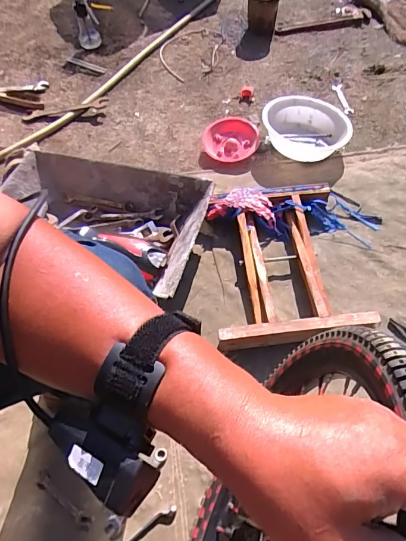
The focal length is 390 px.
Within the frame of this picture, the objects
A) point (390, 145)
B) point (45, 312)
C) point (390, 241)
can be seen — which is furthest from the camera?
point (390, 145)

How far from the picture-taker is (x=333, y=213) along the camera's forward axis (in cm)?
94.8

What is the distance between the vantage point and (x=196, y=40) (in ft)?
4.87

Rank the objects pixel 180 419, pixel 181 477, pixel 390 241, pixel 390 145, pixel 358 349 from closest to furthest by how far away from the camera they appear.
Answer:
pixel 180 419 → pixel 358 349 → pixel 181 477 → pixel 390 241 → pixel 390 145

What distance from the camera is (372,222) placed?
0.92 metres

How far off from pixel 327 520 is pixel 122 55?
1670 millimetres

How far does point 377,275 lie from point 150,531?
25.64 inches

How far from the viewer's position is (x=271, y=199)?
36.80 inches

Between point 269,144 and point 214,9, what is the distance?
902 mm

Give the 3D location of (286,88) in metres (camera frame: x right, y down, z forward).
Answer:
(0.279, -0.612, 1.260)

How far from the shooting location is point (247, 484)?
0.655 ft

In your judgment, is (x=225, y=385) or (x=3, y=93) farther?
(x=3, y=93)

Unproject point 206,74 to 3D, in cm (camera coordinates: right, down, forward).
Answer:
(1.2, -70.3, 135.4)

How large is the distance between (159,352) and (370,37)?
1.54 metres

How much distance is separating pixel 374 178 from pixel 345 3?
2.955 ft

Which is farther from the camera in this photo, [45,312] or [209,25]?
[209,25]

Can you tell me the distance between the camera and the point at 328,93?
1199mm

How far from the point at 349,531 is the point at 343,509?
0.01 metres

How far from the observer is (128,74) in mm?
1374

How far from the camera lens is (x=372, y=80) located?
4.000 feet

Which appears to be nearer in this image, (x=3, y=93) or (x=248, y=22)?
(x=3, y=93)

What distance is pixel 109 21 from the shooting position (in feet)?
5.15

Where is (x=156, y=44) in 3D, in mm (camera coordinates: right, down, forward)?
(-182, -882, 1476)
